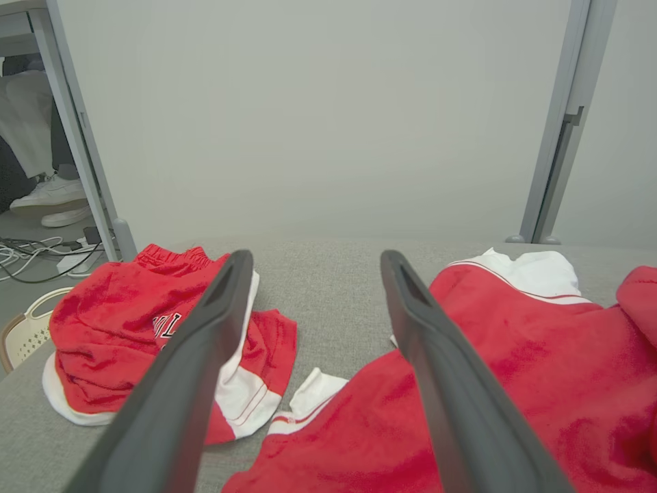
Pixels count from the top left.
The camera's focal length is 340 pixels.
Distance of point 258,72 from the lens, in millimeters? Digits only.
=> 643
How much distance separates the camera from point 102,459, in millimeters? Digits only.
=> 49
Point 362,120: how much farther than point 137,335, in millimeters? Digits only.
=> 396
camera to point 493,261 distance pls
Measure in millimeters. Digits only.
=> 361
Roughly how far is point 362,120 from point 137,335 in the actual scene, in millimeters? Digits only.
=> 551
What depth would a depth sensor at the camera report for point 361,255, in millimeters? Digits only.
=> 413
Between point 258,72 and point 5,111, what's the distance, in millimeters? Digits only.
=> 1574
